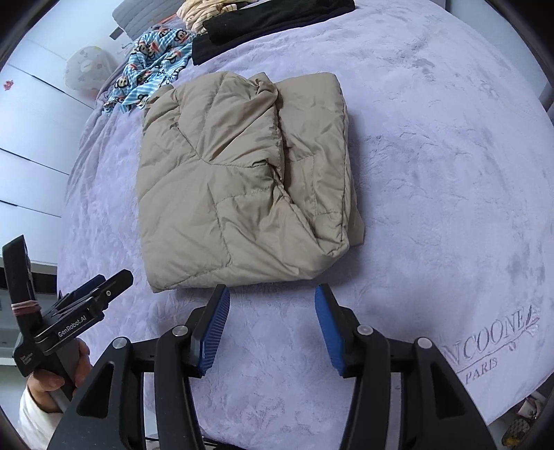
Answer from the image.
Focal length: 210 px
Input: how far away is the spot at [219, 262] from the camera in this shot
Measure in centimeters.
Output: Somewhere near 17.7 cm.
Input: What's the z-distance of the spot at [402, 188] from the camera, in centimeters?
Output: I'd estimate 21.3 cm.
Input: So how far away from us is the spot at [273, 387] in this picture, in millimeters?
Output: 217 mm.
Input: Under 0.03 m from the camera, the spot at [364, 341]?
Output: no
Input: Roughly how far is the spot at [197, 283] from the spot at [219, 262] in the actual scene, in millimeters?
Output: 42 mm or so.
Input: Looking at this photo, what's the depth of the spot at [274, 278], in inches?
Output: The camera is 6.5 in from the spot at [274, 278].
